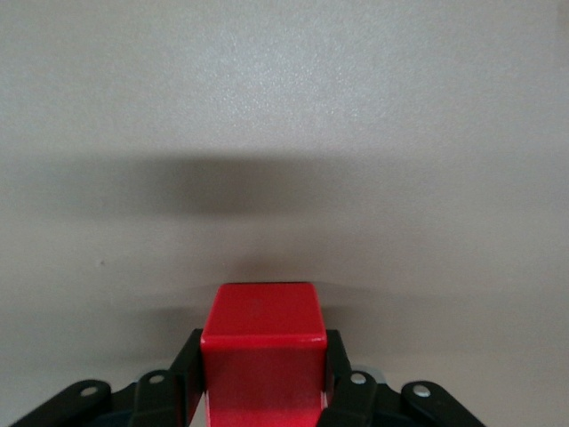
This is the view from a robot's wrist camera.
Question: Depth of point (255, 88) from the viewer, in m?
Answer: The camera is 0.16 metres from point (255, 88).

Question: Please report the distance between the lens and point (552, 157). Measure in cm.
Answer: Around 17 centimetres.

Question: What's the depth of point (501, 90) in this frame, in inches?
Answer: Roughly 6 inches from the viewpoint.

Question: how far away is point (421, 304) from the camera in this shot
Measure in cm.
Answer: 19 centimetres, roughly.

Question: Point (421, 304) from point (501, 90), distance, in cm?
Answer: About 11 centimetres, straight-line.

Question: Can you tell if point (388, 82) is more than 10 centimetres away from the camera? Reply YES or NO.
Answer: YES.

